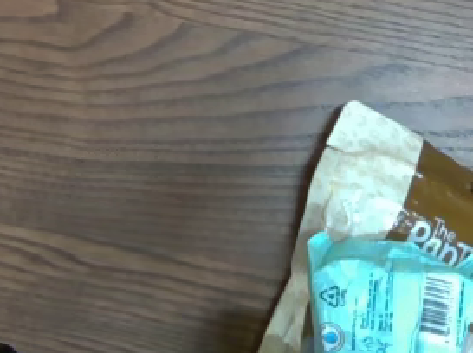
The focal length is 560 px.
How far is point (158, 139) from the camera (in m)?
0.297
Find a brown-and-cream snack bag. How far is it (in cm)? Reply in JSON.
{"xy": [390, 192], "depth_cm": 26.2}
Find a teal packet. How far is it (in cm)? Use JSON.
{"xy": [394, 300], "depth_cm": 24.3}
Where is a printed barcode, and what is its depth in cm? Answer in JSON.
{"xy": [437, 319], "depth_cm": 24.1}
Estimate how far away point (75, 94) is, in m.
0.297
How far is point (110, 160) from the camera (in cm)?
29.7
